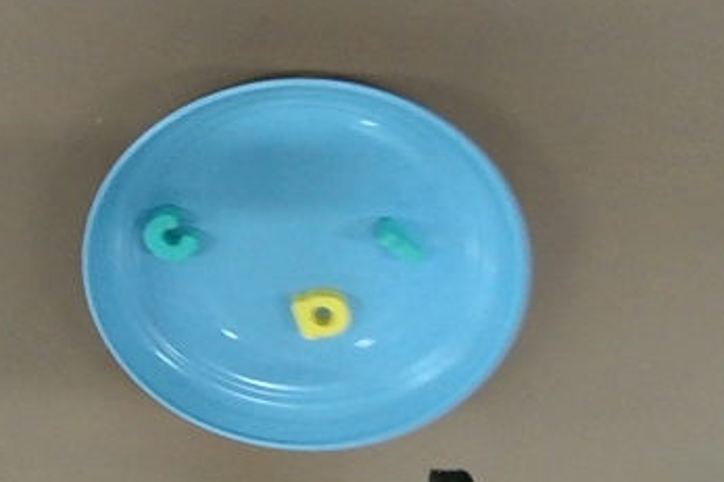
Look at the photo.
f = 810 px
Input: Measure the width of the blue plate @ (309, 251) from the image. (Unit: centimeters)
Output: about 19.5 cm
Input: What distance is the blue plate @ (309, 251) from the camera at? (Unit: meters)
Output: about 0.378 m
